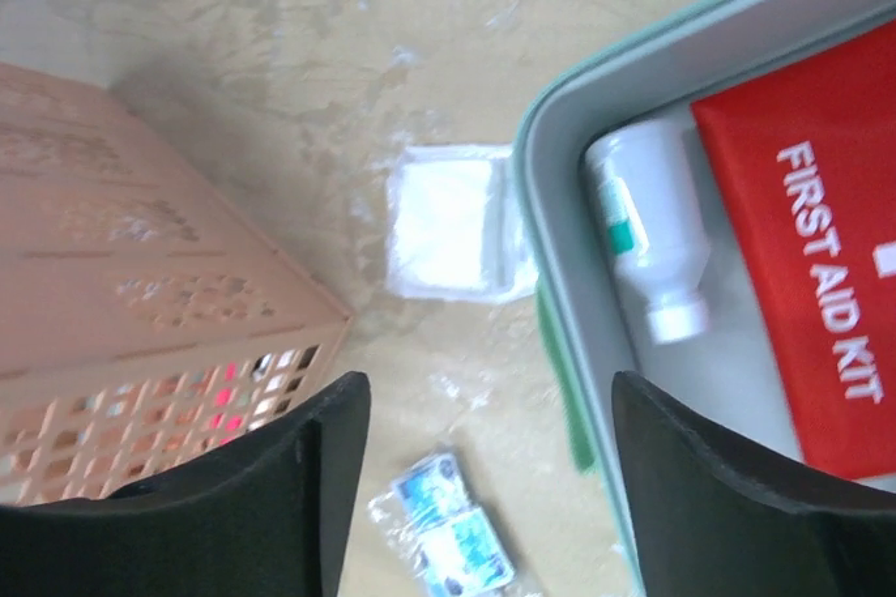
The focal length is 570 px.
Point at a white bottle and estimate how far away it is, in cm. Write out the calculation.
Location: (638, 163)
Edges: (629, 126), (683, 339)
Size in the image = √((683 − 629)² + (339 − 126)²) = 220 px
Actual size ≈ 9.9 cm
Depth = focal length × actual size / size in the image = 570 × 9.9 / 220 = 25.6 cm
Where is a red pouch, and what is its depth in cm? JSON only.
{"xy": [871, 144], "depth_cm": 23.1}
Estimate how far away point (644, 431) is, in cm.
11.7
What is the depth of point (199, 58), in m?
0.434
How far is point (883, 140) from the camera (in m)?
0.229
